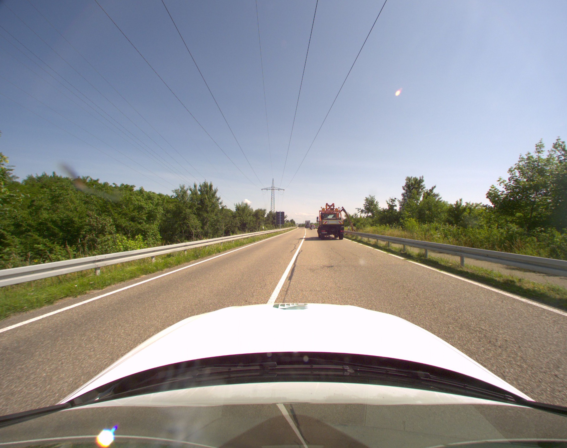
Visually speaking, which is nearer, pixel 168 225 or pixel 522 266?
pixel 522 266

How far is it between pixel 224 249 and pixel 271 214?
52.5m

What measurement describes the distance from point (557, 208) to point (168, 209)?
31.2 meters

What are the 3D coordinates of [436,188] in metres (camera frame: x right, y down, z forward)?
(25.07, -5.80, 35.81)

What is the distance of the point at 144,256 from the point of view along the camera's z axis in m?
7.19

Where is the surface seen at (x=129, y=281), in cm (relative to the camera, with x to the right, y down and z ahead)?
(-434, 161, 584)

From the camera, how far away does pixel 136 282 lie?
590cm

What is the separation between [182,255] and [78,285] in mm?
4327

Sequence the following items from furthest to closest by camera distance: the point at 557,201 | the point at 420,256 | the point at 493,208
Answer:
the point at 493,208
the point at 557,201
the point at 420,256

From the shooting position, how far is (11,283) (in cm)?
401

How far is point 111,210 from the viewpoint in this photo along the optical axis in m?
14.3

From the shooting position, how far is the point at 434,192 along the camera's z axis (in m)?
35.7

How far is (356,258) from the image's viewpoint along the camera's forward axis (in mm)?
9277

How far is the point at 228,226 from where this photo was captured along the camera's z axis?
37028mm

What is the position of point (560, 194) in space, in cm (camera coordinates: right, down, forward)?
(1370, -140, 1063)

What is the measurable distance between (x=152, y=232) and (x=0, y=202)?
11487mm

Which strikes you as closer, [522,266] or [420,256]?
[522,266]

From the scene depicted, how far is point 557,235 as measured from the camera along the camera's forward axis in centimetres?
755

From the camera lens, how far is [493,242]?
10.1 m

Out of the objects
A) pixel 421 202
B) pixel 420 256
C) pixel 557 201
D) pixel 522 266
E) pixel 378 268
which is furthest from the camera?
pixel 421 202

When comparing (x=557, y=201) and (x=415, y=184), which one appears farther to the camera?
(x=415, y=184)

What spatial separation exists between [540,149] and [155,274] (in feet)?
70.3

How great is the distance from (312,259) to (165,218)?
71.6 feet
